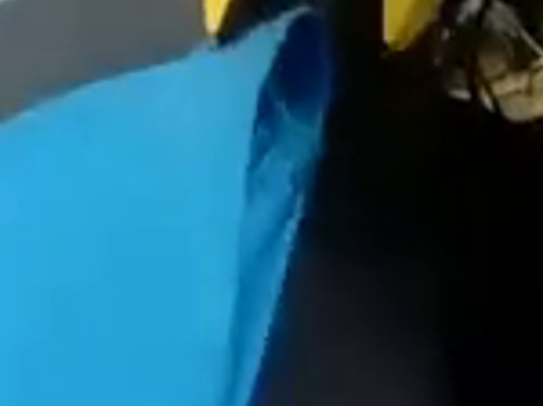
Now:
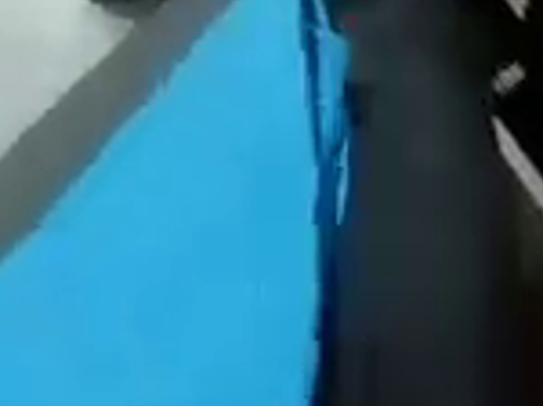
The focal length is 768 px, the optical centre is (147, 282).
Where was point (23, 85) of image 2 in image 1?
out of view
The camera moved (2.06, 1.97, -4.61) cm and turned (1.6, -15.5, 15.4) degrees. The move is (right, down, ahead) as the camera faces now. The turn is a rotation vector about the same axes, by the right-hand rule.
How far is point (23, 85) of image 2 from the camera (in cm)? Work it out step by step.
Same point in image 1: out of view, so can't triangulate
Estimated depth ≈ 114.3 cm
